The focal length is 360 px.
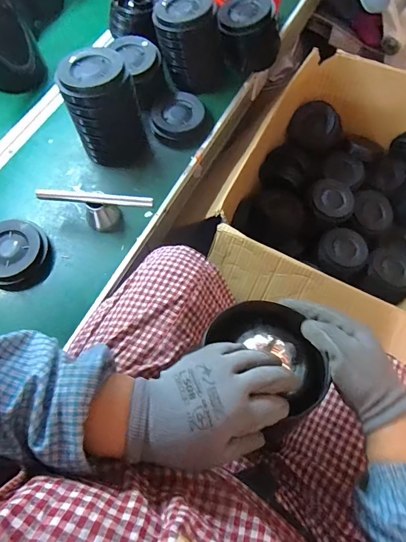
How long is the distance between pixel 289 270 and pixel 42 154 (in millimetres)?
536

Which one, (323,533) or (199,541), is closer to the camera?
(199,541)

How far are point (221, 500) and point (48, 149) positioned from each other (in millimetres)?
693

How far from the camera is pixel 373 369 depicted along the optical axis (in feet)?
1.053

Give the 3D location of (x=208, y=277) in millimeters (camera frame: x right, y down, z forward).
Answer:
(9, 9, 560)

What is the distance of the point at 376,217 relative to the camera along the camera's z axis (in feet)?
3.089

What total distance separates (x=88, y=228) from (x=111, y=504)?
502 mm

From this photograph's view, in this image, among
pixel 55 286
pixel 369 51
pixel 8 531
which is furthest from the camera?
pixel 369 51

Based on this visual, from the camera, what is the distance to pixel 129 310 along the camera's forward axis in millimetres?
505

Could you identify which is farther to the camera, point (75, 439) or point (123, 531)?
point (75, 439)

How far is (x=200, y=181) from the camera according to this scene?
863mm

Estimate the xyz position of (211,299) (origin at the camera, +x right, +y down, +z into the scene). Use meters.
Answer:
(0.013, 0.045, 0.553)

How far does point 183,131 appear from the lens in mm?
720

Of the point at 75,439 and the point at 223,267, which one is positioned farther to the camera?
the point at 223,267

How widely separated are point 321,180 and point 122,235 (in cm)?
54.8

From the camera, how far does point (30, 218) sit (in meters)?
0.651

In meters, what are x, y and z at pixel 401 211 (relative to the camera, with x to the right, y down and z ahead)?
(0.558, -0.168, 1.001)

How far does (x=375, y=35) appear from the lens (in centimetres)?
116.3

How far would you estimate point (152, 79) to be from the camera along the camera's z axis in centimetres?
76.4

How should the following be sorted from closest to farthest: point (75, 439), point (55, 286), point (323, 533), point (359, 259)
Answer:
point (75, 439) < point (323, 533) < point (55, 286) < point (359, 259)

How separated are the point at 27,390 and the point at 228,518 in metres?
0.183

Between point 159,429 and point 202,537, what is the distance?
7.4cm

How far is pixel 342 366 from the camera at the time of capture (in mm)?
330
